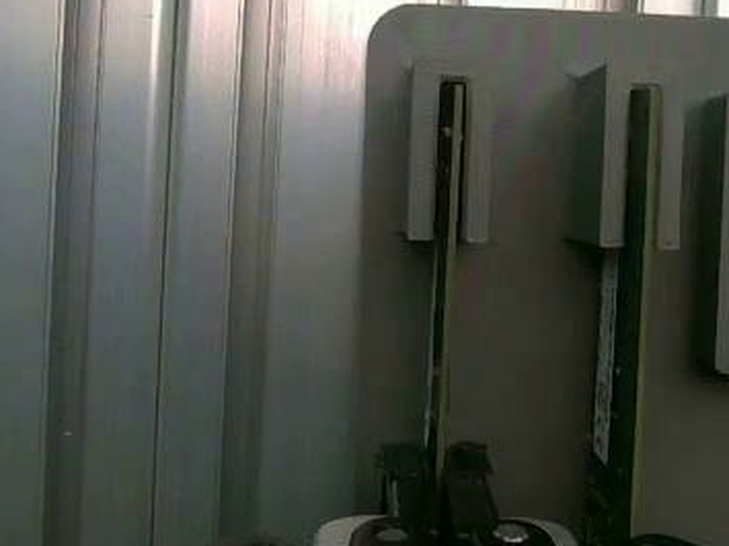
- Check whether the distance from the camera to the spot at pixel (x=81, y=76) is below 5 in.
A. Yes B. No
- B. No
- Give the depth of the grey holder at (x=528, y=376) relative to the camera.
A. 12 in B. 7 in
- B. 7 in
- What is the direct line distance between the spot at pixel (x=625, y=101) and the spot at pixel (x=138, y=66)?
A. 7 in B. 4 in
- B. 4 in
